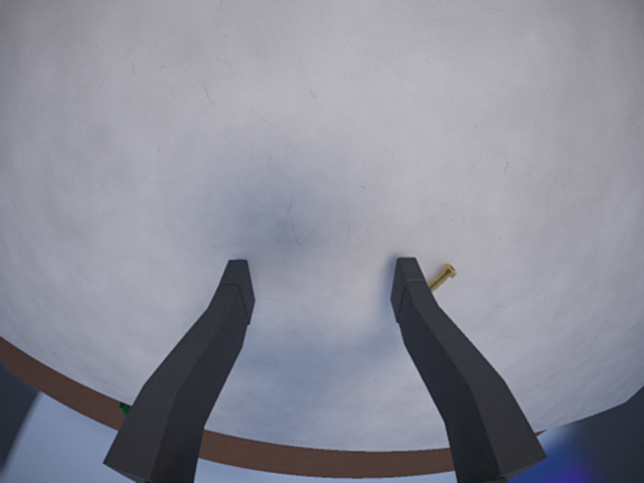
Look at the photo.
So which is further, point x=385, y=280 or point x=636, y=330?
Farther: point x=636, y=330
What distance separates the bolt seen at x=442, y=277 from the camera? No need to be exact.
Approximately 14 centimetres.
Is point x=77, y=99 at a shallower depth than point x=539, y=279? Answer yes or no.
Yes
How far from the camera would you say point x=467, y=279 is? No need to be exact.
Around 15 centimetres.
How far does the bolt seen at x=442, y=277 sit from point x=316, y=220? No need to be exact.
Around 7 centimetres, point to point.
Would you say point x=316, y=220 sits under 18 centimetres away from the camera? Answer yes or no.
Yes
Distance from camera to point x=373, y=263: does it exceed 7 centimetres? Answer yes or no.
Yes
